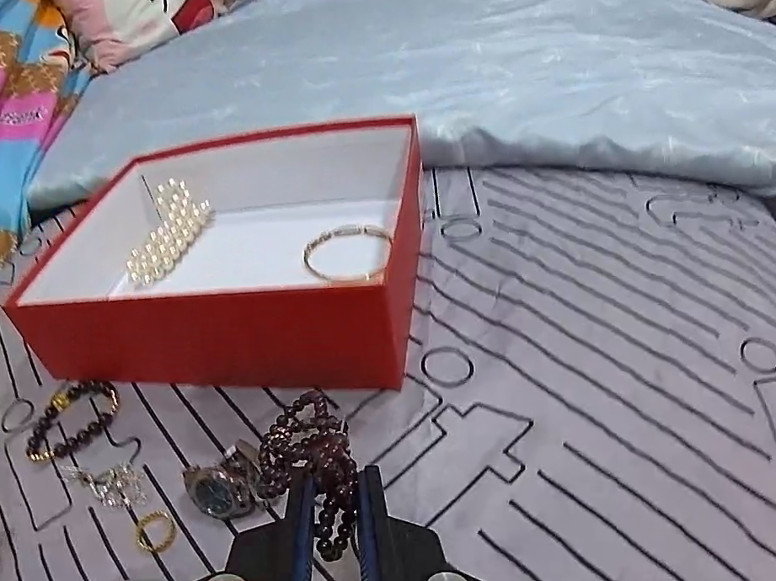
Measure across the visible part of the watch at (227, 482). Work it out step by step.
Actual size ≈ 2.6 cm
Endpoints: (217, 463), (244, 515)
Apparent size = √((244 − 217)² + (515 − 463)²) = 59 px
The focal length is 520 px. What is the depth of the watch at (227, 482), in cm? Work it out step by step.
Distance from the camera = focal length × actual size ÷ apparent size = 520 × 2.6 ÷ 59 = 22.9 cm
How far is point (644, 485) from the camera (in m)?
0.19
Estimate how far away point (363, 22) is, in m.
0.66
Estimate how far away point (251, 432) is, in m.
0.25
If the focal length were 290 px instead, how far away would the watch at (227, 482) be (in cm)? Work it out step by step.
Distance from the camera = focal length × actual size ÷ apparent size = 290 × 2.6 ÷ 59 = 12.8 cm
